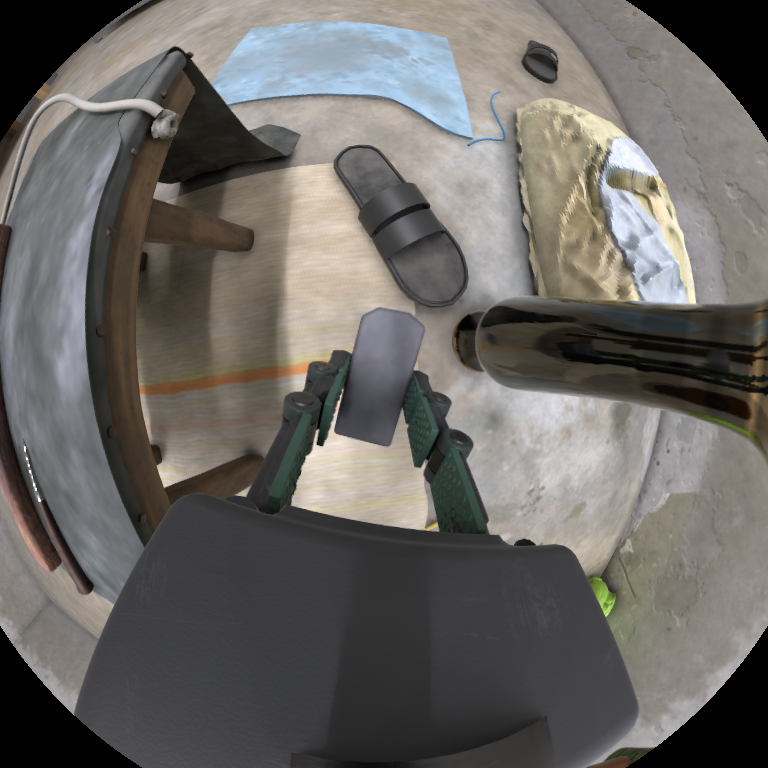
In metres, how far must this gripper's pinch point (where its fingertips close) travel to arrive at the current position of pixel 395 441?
0.183

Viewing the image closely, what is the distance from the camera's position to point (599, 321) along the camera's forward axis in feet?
0.369

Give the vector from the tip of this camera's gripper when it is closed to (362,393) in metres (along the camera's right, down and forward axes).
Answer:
(-0.009, 0.002, 0.004)

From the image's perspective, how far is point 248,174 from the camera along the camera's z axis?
0.264 meters

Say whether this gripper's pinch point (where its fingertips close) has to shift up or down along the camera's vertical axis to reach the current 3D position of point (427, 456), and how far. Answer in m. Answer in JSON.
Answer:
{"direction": "down", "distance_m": 0.034}

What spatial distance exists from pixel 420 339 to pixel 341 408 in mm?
68

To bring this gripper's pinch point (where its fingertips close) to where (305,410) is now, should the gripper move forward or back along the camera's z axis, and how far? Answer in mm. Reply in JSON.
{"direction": "back", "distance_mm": 67}

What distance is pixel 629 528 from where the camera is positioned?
1.436 ft

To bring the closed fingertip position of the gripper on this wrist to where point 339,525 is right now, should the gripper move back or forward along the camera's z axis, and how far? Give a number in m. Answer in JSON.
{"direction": "back", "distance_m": 0.121}

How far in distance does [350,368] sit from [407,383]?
3.8 cm

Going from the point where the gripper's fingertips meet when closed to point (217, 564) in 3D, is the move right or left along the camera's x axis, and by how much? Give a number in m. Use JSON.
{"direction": "left", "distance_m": 0.020}

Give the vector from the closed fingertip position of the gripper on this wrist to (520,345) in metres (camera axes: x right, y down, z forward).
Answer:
(0.103, -0.031, 0.009)

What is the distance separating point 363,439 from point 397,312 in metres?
0.086

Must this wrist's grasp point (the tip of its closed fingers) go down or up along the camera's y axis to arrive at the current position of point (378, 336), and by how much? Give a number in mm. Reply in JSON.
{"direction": "up", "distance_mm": 33}

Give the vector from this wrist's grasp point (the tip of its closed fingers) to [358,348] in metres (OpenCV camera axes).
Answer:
(-0.011, -0.026, -0.001)

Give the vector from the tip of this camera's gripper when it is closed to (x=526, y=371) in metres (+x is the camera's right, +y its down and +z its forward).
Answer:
(0.109, -0.013, 0.011)

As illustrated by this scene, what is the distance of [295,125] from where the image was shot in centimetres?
25.5

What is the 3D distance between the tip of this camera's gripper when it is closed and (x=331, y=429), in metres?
0.177

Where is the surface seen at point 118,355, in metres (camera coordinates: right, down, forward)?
(-0.129, -0.014, 0.088)

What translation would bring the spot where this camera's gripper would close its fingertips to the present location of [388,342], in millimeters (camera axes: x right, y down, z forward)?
(7, -30, 0)
